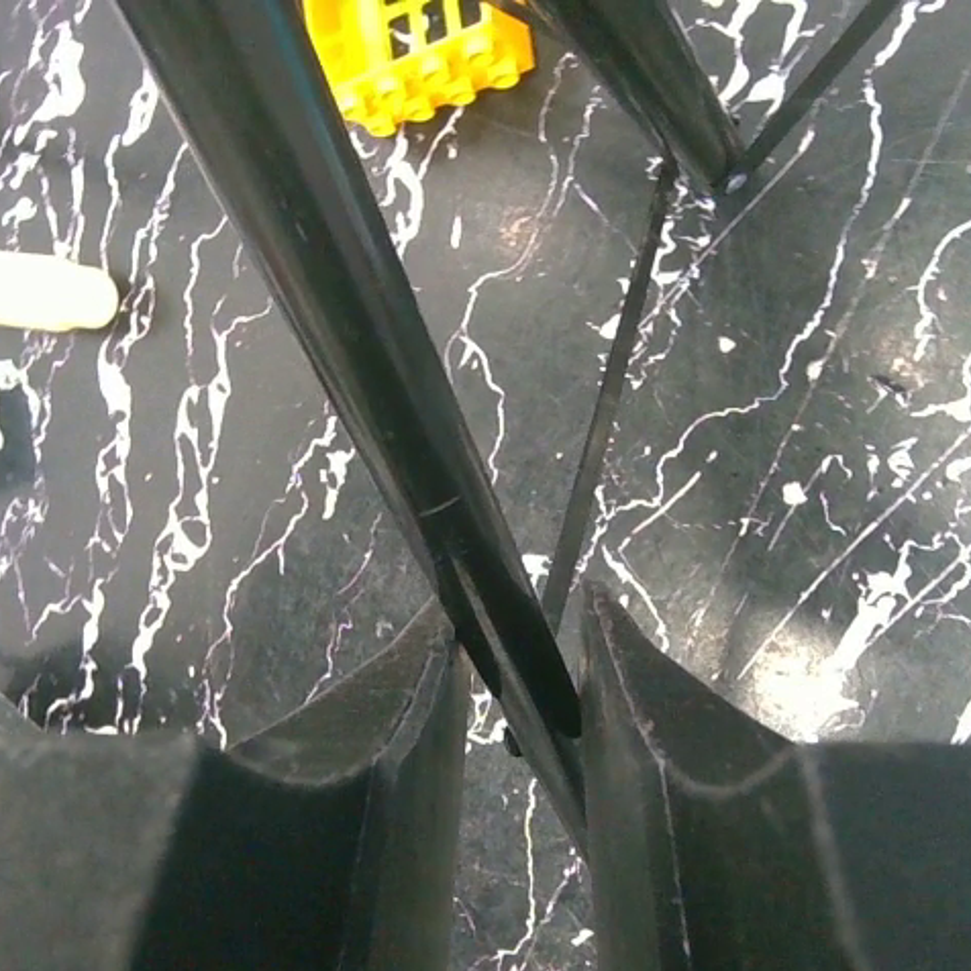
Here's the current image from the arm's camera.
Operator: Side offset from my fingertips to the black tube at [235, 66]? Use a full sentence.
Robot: The horizontal offset in the image from the tool tip to the black tube at [235, 66] is 2.2 cm to the left.
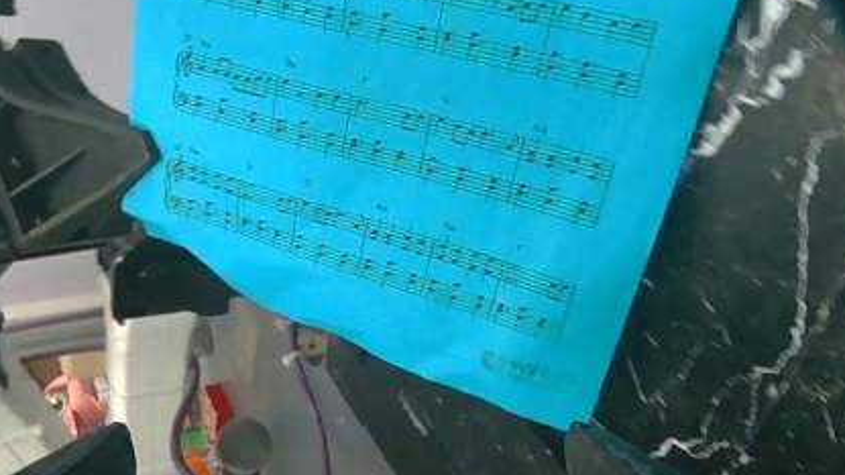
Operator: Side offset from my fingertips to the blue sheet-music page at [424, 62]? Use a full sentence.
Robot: The horizontal offset in the image from the tool tip to the blue sheet-music page at [424, 62] is 2.4 cm to the right.
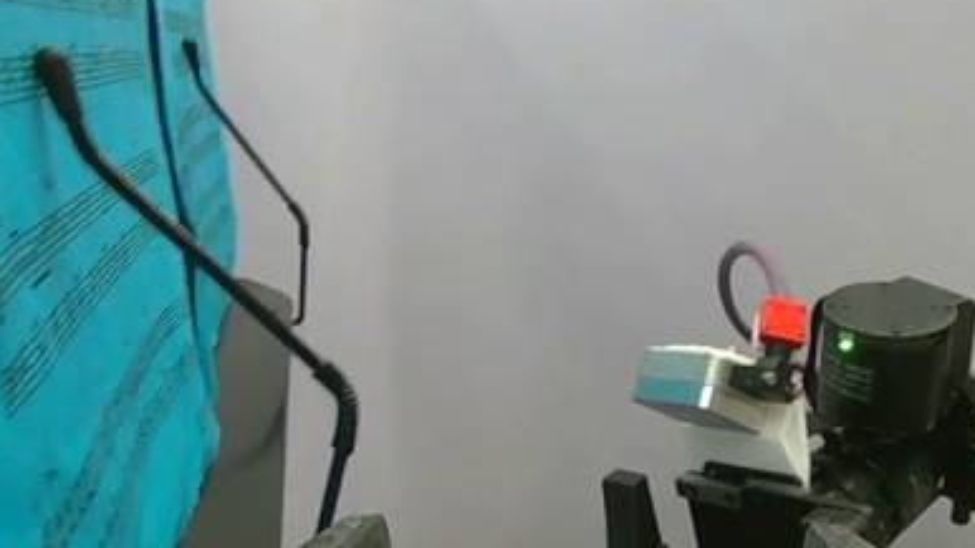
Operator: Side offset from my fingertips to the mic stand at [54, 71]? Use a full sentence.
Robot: The horizontal offset in the image from the tool tip to the mic stand at [54, 71] is 9.2 cm to the left.
